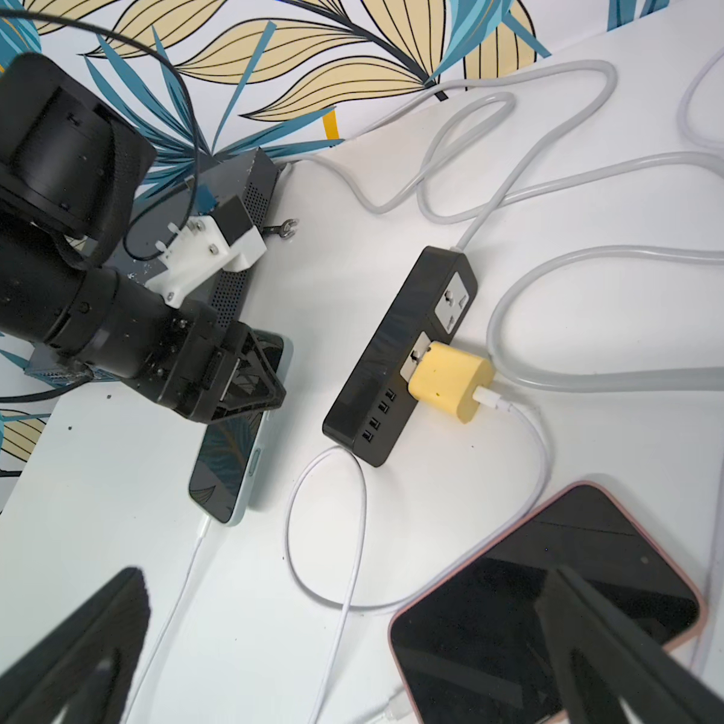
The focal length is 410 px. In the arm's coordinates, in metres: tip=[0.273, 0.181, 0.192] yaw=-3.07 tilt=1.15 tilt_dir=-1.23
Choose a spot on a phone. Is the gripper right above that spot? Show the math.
Phone: pixel (470, 652)
Going straight down, the gripper lands at: (508, 632)
Gap right in the image ≈ -0.022 m
Gap up in the image ≈ -0.008 m
Image right, in the arm's axes = (cos(yaw), sin(yaw)) = (cos(-3.07), sin(-3.07)) = (-0.997, -0.072)
Image up, in the arm's axes = (-sin(yaw), cos(yaw)) = (0.072, -0.997)
Move = gap right × image right + gap up × image up = -0.022 × (-0.997, -0.072) + (-0.008) × (0.072, -0.997) = (0.021, 0.010) m
Goal = tip + move = (0.273, 0.181) + (0.021, 0.010) = (0.294, 0.191) m
Distance to move = √(0.021² + 0.010²) = 0.023 m
Lined up (within 0.02 m)? 0.023 ≥ 0.02, so no
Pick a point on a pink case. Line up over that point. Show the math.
Pink case: pixel (691, 631)
Going straight down, the gripper lands at: (508, 632)
Gap right in the image ≈ 0.078 m
Gap up in the image ≈ -0.001 m
Image right, in the arm's axes = (cos(yaw), sin(yaw)) = (cos(-3.07), sin(-3.07)) = (-0.997, -0.072)
Image up, in the arm's axes = (-sin(yaw), cos(yaw)) = (0.072, -0.997)
Move = gap right × image right + gap up × image up = 0.078 × (-0.997, -0.072) + (-0.001) × (0.072, -0.997) = (-0.078, -0.005) m
Goal = tip + move = (0.273, 0.181) + (-0.078, -0.005) = (0.195, 0.176) m
Distance to move = √((-0.078)² + (-0.005)²) = 0.078 m
Lined up before moving (within 0.02 m)? 0.078 ≥ 0.02, so no
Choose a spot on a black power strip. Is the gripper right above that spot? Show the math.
Black power strip: pixel (370, 413)
Going straight down, the gripper lands at: (508, 632)
Gap right in the image ≈ -0.058 m
Gap up in the image ≈ 0.116 m
Image right, in the arm's axes = (cos(yaw), sin(yaw)) = (cos(-3.07), sin(-3.07)) = (-0.997, -0.072)
Image up, in the arm's axes = (-sin(yaw), cos(yaw)) = (0.072, -0.997)
Move = gap right × image right + gap up × image up = -0.058 × (-0.997, -0.072) + 0.116 × (0.072, -0.997) = (0.066, -0.111) m
Goal = tip + move = (0.273, 0.181) + (0.066, -0.111) = (0.339, 0.070) m
Distance to move = √(0.066² + (-0.111)²) = 0.129 m
Lined up (within 0.02 m)? 0.129 ≥ 0.02, so no
